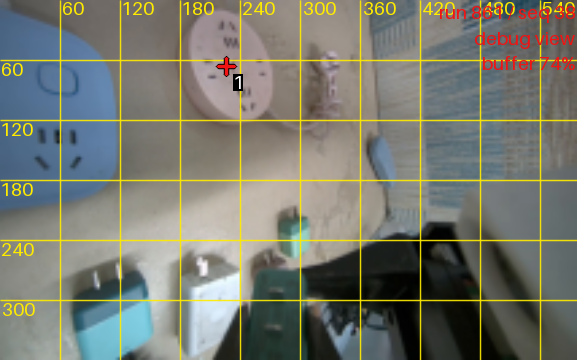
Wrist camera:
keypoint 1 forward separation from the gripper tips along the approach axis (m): 0.152
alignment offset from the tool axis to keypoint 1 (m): 0.050 to the left / 0.088 up
